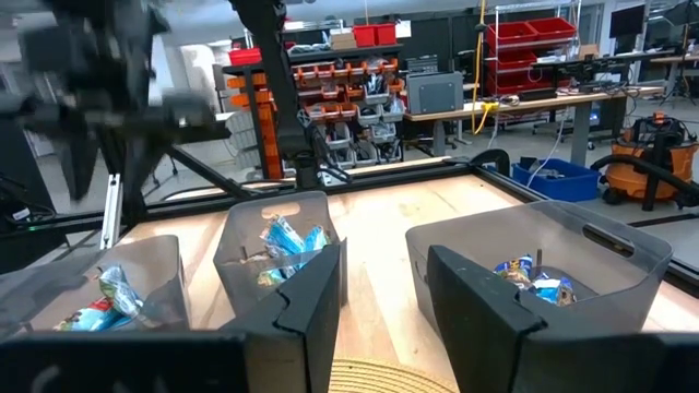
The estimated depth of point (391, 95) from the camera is 231cm.
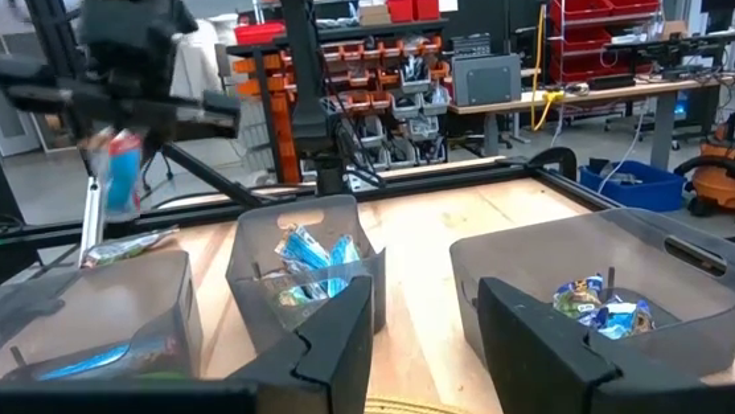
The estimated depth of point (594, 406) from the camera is 5cm.
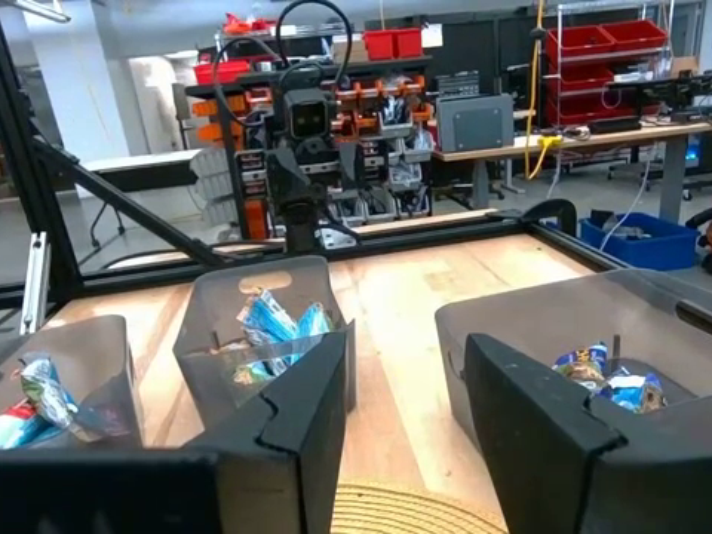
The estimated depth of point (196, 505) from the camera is 4cm.
